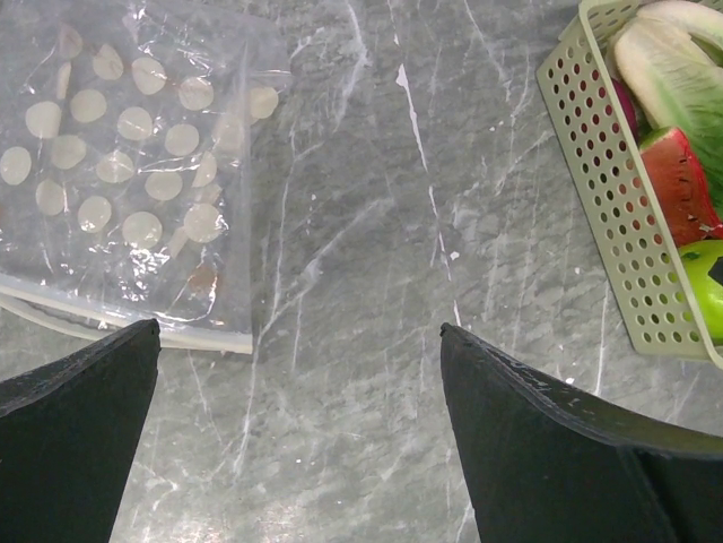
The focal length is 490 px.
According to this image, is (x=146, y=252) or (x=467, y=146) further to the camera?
(x=467, y=146)

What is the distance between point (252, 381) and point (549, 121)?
0.349 metres

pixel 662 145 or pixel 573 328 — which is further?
pixel 573 328

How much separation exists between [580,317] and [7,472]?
1.432ft

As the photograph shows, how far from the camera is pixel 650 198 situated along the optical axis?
1.206 ft

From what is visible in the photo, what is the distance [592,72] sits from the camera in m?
0.392

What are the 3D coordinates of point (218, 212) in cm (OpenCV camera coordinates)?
(-11.6, -4.8, 38.7)

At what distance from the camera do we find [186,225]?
0.379 meters

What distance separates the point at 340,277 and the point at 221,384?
0.126 m

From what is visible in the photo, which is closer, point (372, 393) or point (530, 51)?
point (372, 393)

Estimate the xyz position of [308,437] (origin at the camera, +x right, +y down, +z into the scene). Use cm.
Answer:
(-4.1, 12.9, 37.5)

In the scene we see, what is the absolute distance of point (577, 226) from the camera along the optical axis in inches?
17.62

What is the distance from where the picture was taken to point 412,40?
44.5 centimetres

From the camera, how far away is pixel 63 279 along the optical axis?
1.169 ft

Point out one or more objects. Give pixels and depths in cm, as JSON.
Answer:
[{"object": "zip-top bag", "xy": [112, 192], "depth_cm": 37.3}]

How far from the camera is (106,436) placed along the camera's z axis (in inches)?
4.25

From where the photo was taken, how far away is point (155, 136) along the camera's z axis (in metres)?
0.386

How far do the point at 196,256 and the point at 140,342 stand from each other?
0.858ft
